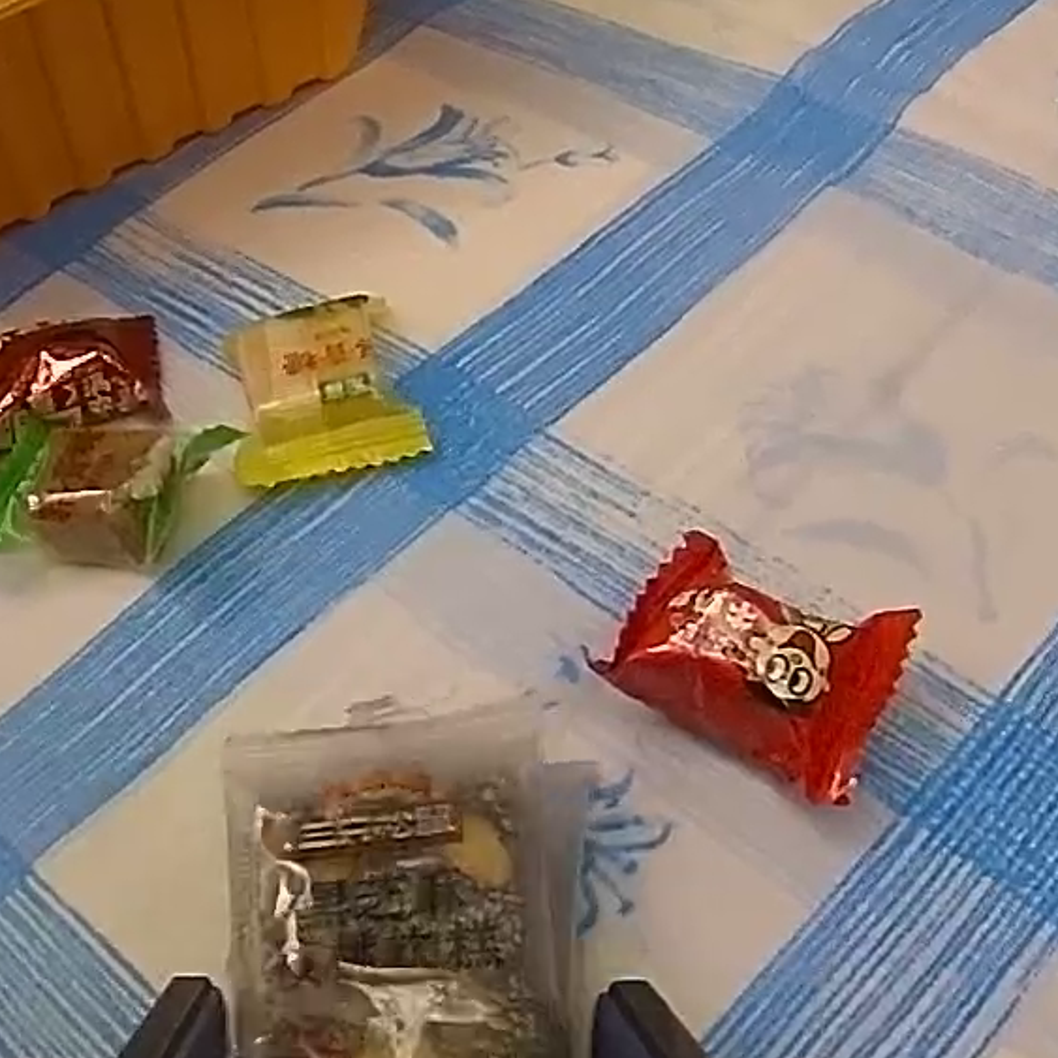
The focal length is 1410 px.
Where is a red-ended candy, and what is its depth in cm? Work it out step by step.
Location: (782, 686)
Endpoints: (630, 609), (879, 713)
Size in pixels = √((879 − 630)² + (713 − 609)²) = 270 px
Actual size ≈ 3.7 cm
Depth = focal length × actual size ÷ size in pixels = 1410 × 3.7 ÷ 270 = 19.3 cm
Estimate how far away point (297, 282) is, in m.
0.27
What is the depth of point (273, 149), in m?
0.30
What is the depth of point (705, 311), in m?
0.25
